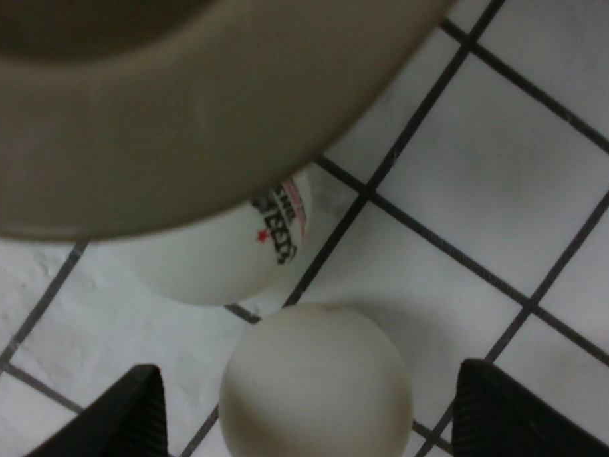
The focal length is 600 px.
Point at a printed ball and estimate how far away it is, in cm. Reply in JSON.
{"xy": [226, 266], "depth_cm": 10.8}
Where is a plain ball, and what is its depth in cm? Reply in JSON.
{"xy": [316, 393], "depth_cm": 11.6}
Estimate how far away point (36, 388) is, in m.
0.145
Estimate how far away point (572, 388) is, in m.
0.153
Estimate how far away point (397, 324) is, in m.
0.148
